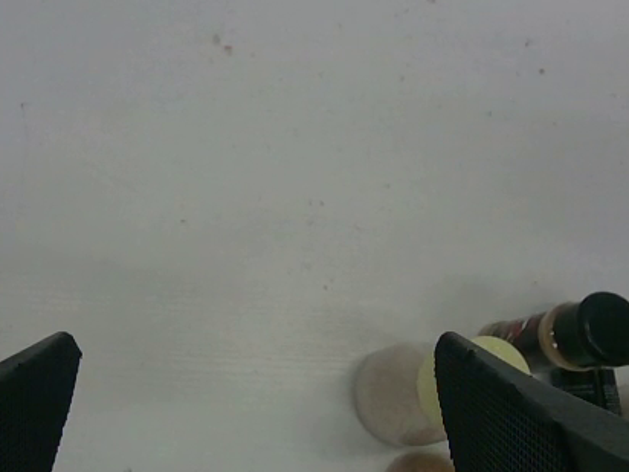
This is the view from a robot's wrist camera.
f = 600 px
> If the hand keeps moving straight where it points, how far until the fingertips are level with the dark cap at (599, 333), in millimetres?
about 103 mm
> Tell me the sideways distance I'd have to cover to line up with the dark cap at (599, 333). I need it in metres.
0.177 m right
